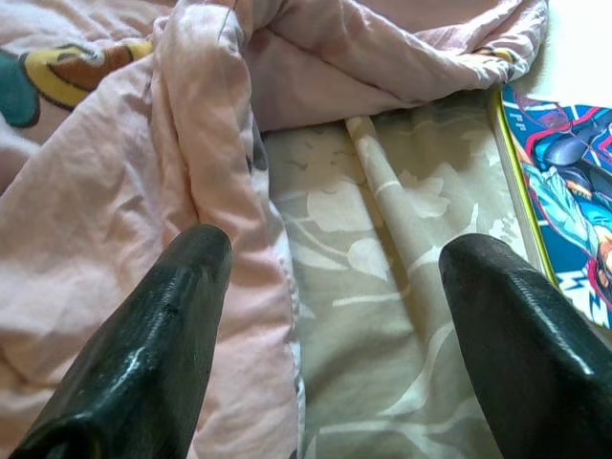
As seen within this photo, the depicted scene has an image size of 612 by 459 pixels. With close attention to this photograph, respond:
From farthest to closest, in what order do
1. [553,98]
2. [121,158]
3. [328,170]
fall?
[553,98] → [328,170] → [121,158]

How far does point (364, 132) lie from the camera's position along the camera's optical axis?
0.882ft

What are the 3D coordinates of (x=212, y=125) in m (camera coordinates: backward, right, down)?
(-0.191, -0.047, -0.050)

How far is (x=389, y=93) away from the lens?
274mm

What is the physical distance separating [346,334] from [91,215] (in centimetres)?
13.9

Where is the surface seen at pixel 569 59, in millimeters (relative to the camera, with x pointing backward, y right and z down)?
(-392, 268, -172)

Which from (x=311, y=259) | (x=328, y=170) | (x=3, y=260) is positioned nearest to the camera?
(x=3, y=260)

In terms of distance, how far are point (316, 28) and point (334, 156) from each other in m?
0.080

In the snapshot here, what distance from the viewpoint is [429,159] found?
0.286m

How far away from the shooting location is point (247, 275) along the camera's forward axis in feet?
0.625

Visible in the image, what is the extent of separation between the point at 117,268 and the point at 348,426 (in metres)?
0.133

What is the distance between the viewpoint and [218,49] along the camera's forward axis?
18.9cm

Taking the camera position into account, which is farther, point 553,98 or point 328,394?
point 553,98

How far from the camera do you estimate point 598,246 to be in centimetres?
24.9

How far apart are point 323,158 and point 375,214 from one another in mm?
53

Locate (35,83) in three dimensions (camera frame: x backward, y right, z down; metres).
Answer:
(-0.210, -0.148, -0.079)

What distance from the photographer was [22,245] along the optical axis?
0.174 meters

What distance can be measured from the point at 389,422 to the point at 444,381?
0.034 metres

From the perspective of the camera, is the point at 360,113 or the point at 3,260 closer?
the point at 3,260

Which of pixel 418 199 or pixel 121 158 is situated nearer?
pixel 121 158

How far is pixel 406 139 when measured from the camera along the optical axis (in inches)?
11.42

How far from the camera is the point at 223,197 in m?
0.193

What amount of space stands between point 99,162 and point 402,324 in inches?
6.88
